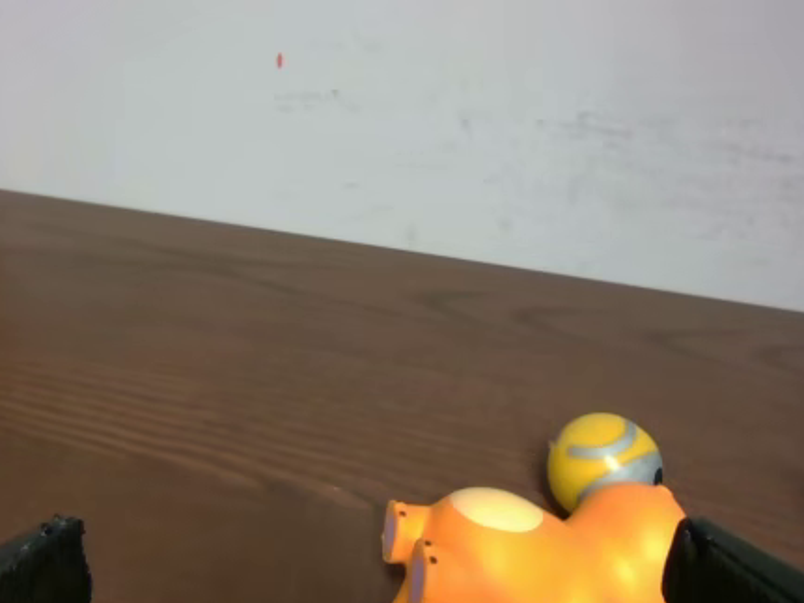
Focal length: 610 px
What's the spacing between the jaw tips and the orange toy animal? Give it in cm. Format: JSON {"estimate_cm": 14.8}
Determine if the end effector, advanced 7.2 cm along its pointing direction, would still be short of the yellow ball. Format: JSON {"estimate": true}
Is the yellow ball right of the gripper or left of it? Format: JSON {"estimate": "right"}
